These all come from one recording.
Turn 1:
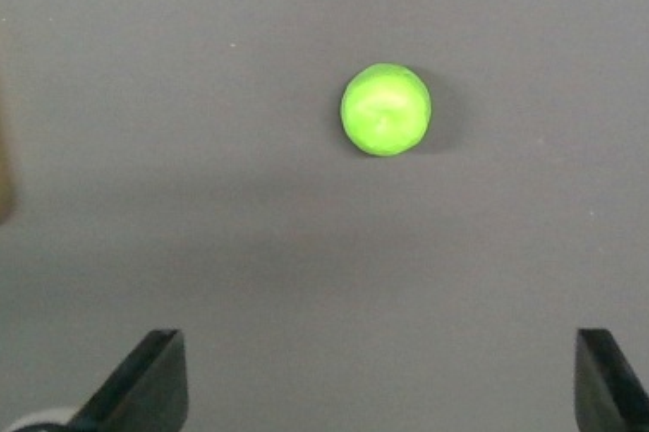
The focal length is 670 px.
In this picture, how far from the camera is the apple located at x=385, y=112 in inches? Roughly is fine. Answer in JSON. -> {"estimate_in": 21}
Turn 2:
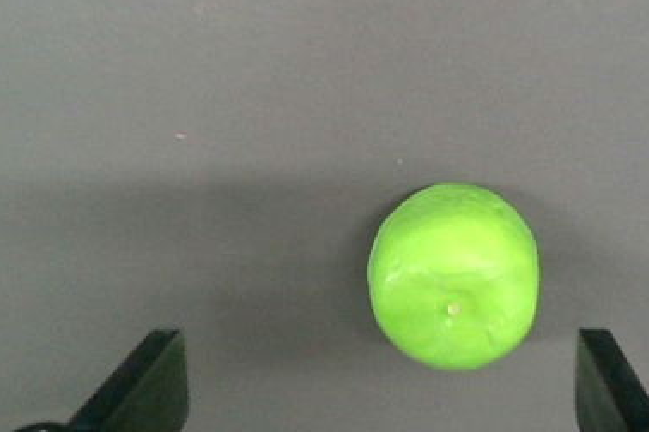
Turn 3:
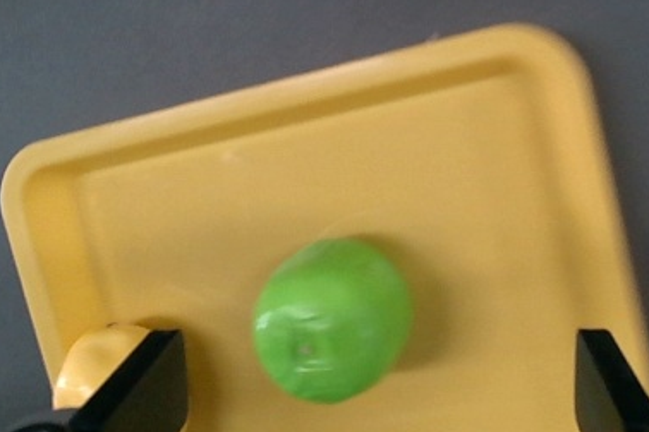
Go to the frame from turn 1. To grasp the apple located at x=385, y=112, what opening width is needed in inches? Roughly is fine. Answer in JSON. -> {"estimate_in": 3}
